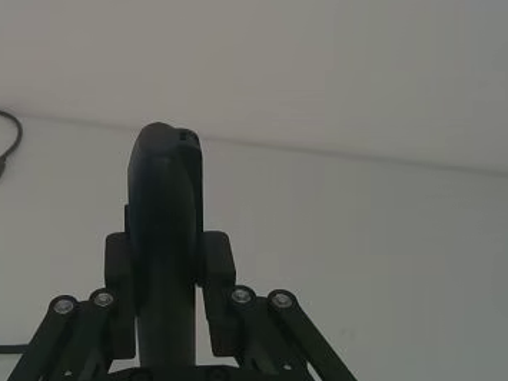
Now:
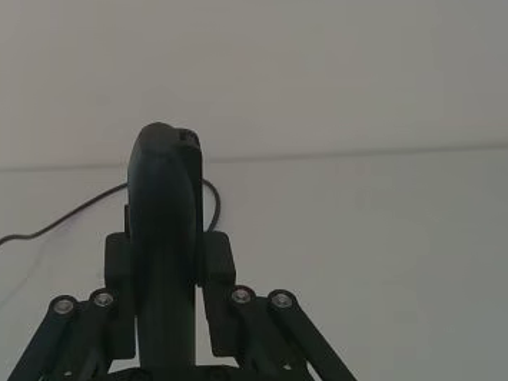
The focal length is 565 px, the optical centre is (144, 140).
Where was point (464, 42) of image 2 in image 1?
[254, 46]
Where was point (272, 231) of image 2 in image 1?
[60, 175]
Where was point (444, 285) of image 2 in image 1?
hidden
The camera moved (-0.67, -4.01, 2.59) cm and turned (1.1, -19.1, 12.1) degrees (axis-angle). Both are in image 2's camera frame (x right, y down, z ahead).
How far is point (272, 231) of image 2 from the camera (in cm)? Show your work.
Same point in image 1: (60, 175)
Lens distortion: small
With the camera's turn undone = (60, 175) rotated by (-1.1, 19.1, -12.1) degrees = (259, 183)
Shift in y = 183 - 231 = -48 px
Pixels from centre = 183 - 140 = 43 px
Depth = (focal length * move down - pixels from centre * move ahead) / shift = (565 * (-4.01) - 43 * 2.59) / (-48) = (-2265.65 - 111.37) / (-48) = -2377.02 / (-48) = 49.5 cm
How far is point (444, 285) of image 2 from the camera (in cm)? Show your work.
Same point in image 1: hidden, so can't triangulate
Depth by eye ~ 38.1 cm
